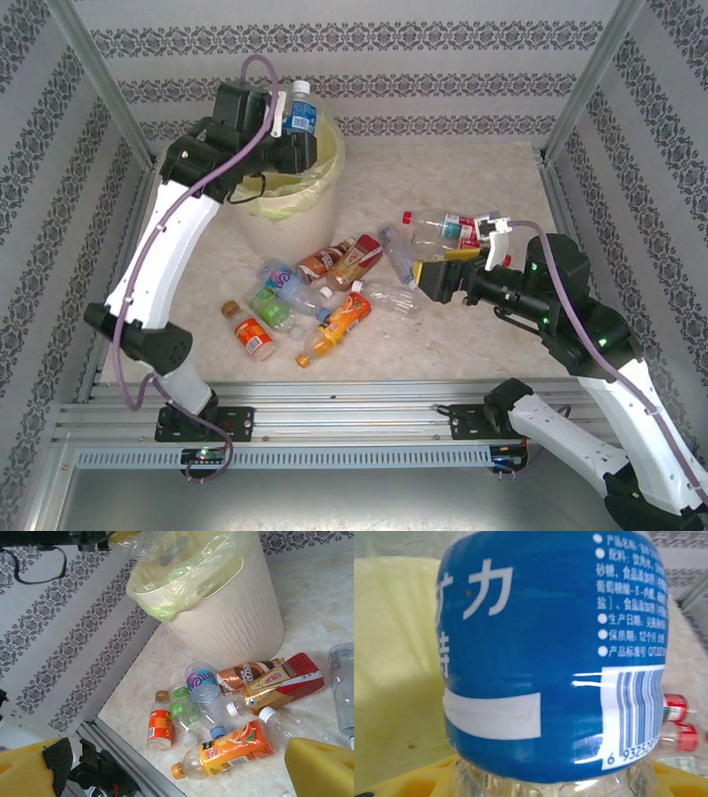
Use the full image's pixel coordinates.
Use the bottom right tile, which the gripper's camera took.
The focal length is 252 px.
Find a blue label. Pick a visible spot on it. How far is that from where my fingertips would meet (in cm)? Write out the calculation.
Where the fingertips would meet: at (555, 768), depth ≈ 9.4 cm
Blue label: at (546, 649), depth ≈ 5.7 cm
Forward = object depth - fingertip depth = 5.7 - 9.4 = -3.7 cm
Right of the fingertips ≈ -0.3 cm
Down from the fingertips ≈ -4.0 cm
Straight-line distance = √(forward² + right² + down²) = √((-3.7)² + (-0.3)² + (-4.0)²) = 5.5 cm
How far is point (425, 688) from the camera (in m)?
0.36
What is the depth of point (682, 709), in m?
0.52
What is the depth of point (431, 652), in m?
0.32
